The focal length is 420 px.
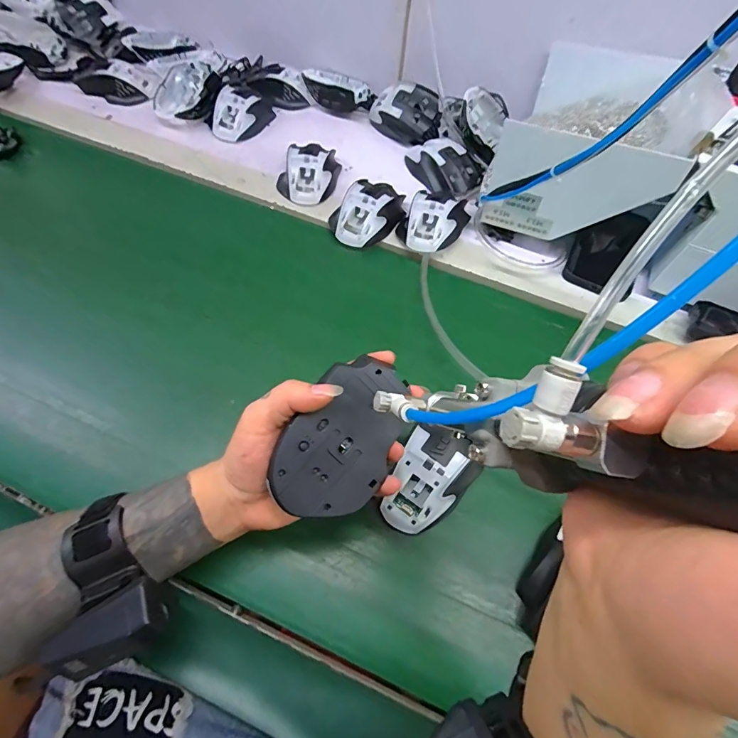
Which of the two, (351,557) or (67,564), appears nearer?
(67,564)

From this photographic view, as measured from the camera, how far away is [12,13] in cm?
69.2

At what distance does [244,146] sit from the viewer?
61.0 cm

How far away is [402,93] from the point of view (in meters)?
0.611

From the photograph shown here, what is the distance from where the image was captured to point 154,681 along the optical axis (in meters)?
0.402

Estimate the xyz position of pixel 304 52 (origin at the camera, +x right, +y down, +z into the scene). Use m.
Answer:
(-0.126, -0.619, 0.825)

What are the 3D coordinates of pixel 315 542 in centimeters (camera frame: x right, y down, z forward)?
(-4.5, 14.5, 35.3)

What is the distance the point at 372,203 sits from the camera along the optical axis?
51.3 centimetres

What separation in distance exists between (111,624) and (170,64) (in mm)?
768

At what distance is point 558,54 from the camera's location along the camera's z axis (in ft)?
1.752

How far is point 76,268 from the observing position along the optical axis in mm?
498

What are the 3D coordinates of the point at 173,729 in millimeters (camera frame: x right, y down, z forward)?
(-177, 326, 381)

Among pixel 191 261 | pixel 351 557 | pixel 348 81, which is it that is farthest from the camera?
pixel 348 81

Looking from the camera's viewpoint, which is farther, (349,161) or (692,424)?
(349,161)

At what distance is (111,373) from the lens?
43.0cm

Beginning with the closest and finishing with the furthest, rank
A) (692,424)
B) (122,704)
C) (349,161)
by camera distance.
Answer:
(692,424), (122,704), (349,161)

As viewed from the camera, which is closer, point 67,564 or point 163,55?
point 67,564

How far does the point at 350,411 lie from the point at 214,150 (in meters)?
0.518

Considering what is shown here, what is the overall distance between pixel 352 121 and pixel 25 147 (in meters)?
0.468

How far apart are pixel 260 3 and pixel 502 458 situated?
3.257 ft

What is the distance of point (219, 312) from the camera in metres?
0.483

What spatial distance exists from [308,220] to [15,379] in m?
0.360
